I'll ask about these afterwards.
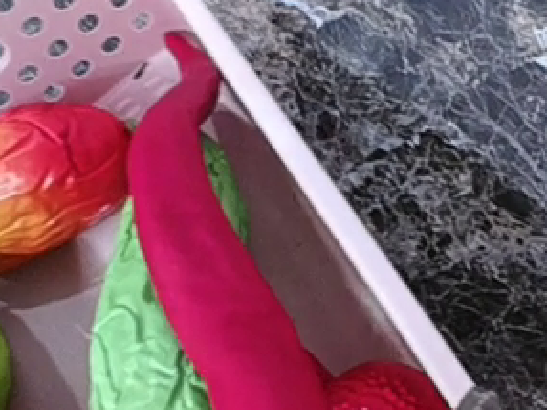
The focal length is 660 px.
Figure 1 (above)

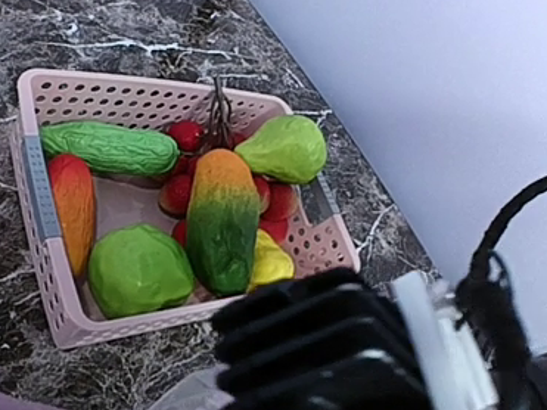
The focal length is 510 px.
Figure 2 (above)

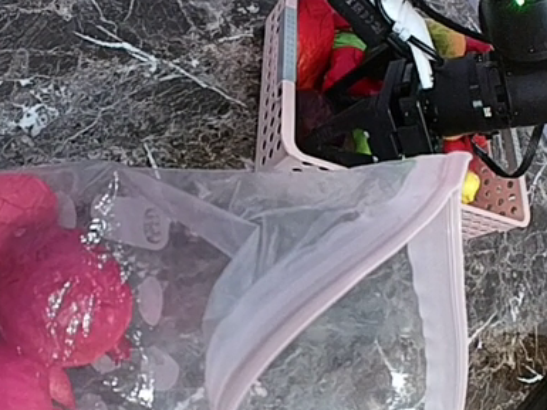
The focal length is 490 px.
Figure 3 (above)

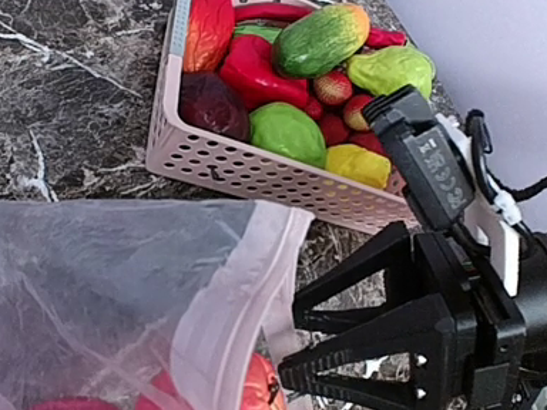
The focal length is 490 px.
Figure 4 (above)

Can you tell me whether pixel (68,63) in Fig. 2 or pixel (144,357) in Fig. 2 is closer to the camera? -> pixel (144,357) in Fig. 2
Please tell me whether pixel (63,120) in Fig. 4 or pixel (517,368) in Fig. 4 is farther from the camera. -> pixel (63,120) in Fig. 4
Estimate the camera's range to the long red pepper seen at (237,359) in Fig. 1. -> 11.6 cm
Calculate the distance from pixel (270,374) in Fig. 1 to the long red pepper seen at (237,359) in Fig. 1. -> 0.7 cm
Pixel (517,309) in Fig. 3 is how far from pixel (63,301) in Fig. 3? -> 51.7 cm
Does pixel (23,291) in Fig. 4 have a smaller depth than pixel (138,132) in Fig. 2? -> yes
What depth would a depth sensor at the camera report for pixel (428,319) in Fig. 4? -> 18.2 cm
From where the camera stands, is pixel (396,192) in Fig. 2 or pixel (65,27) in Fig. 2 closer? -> pixel (65,27) in Fig. 2
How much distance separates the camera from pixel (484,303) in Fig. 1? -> 19.4 cm
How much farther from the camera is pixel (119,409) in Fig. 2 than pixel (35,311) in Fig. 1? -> 11.1 cm
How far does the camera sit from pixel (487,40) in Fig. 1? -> 21.9 cm
